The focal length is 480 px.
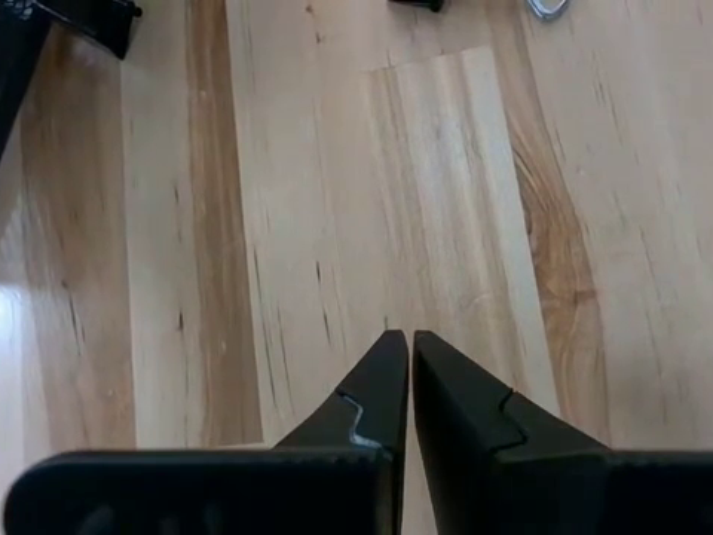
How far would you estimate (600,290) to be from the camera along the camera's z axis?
0.14 metres

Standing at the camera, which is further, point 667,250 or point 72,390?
point 72,390

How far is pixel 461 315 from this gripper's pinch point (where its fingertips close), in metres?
0.04

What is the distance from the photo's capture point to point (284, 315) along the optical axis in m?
0.15

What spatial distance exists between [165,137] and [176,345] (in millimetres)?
75

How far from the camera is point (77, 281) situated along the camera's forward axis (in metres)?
0.17

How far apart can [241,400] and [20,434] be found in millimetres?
84

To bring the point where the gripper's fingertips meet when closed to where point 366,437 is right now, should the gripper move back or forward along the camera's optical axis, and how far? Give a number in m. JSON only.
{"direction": "back", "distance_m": 0.049}

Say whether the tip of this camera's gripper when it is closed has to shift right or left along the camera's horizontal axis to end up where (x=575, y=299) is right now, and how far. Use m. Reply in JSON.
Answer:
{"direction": "right", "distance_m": 0.050}

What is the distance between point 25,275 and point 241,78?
0.11 m

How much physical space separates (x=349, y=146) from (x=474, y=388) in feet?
0.34

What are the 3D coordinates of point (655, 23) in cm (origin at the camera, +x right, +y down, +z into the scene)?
(9.2, -7.5, 14.4)

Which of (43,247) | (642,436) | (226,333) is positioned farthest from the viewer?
(43,247)

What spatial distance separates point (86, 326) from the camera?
0.17 m

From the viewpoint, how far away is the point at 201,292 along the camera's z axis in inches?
6.42

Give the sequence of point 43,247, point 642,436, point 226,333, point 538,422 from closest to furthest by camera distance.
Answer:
point 538,422, point 642,436, point 226,333, point 43,247

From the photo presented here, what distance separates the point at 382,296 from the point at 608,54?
102mm

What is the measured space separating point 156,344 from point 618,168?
0.16 m

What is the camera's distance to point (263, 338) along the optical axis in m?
0.16

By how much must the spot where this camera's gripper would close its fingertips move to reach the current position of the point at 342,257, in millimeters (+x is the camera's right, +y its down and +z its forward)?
(-18, -23, 45)

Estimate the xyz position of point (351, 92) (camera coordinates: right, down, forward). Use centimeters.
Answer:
(-0.2, -5.9, 16.2)

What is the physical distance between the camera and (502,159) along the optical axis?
148 mm

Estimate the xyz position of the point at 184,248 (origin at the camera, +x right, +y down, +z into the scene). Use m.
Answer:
(-0.059, -0.006, 0.167)

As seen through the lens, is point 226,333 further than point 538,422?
Yes

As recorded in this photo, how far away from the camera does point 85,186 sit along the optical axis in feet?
0.59

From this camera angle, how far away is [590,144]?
0.14 metres

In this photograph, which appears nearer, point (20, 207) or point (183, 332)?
point (183, 332)
